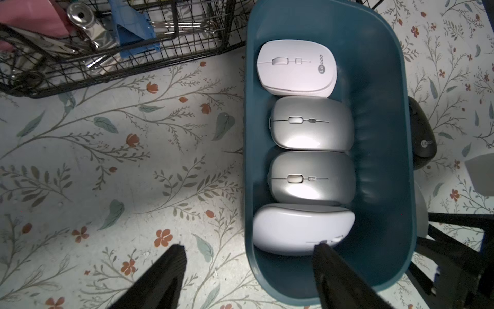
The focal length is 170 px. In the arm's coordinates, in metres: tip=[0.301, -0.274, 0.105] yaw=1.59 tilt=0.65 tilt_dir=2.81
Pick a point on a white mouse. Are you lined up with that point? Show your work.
White mouse: at (290, 228)
Going straight down, the gripper lands at: (225, 217)
Error right in the image: about 0.058 m
Error up in the image: about -0.006 m
Image right, in the arm's axes = (cos(yaw), sin(yaw)) = (cos(1.59), sin(1.59)) = (-0.019, 1.000)
Image up, in the arm's axes = (-sin(yaw), cos(yaw)) = (-1.000, -0.019)
Move = error right * image right + error up * image up = 0.058 * (-0.019, 1.000) + (-0.006) * (-1.000, -0.019) = (0.005, 0.058) m
Goal = tip + move = (0.301, -0.274) + (0.005, 0.058) = (0.306, -0.216) m
Distance to move = sqrt(0.005^2 + 0.058^2) = 0.058 m
Lined up (within 0.02 m)? 0.058 >= 0.02, so no
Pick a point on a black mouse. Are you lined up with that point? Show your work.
Black mouse: at (424, 146)
Going straight down, the gripper lands at: (225, 217)
Error right in the image: about 0.250 m
Error up in the image: about 0.074 m
Image right, in the arm's axes = (cos(yaw), sin(yaw)) = (cos(1.59), sin(1.59)) = (-0.019, 1.000)
Image up, in the arm's axes = (-sin(yaw), cos(yaw)) = (-1.000, -0.019)
Move = error right * image right + error up * image up = 0.250 * (-0.019, 1.000) + 0.074 * (-1.000, -0.019) = (-0.079, 0.249) m
Goal = tip + move = (0.301, -0.274) + (-0.079, 0.249) = (0.222, -0.025) m
Distance to move = sqrt((-0.079)^2 + 0.249^2) = 0.261 m
Lined up (within 0.02 m)? 0.261 >= 0.02, so no
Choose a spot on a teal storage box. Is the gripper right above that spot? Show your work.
Teal storage box: at (338, 24)
Going straight down, the gripper lands at: (225, 217)
Error right in the image: about 0.112 m
Error up in the image: about 0.189 m
Image right, in the arm's axes = (cos(yaw), sin(yaw)) = (cos(1.59), sin(1.59)) = (-0.019, 1.000)
Image up, in the arm's axes = (-sin(yaw), cos(yaw)) = (-1.000, -0.019)
Move = error right * image right + error up * image up = 0.112 * (-0.019, 1.000) + 0.189 * (-1.000, -0.019) = (-0.191, 0.108) m
Goal = tip + move = (0.301, -0.274) + (-0.191, 0.108) = (0.110, -0.166) m
Distance to move = sqrt((-0.191)^2 + 0.108^2) = 0.219 m
Lined up (within 0.02 m)? 0.219 >= 0.02, so no
